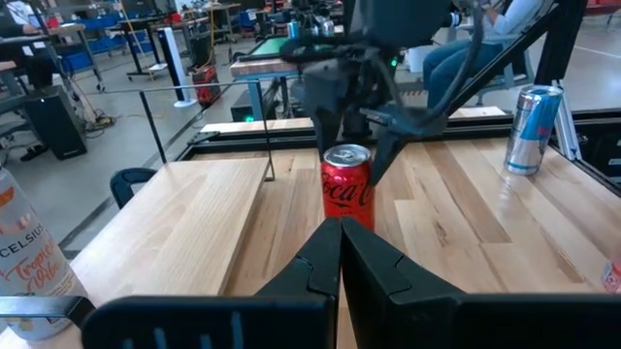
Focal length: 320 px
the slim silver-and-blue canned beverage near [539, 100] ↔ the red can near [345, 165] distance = 324 mm
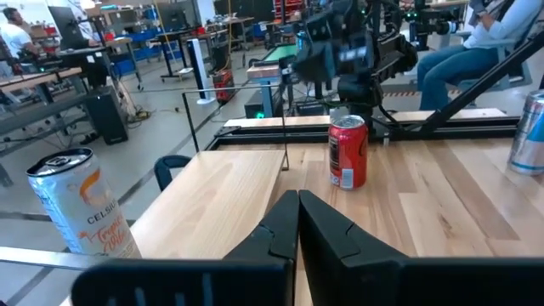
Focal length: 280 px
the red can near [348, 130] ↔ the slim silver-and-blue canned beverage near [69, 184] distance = 368 mm
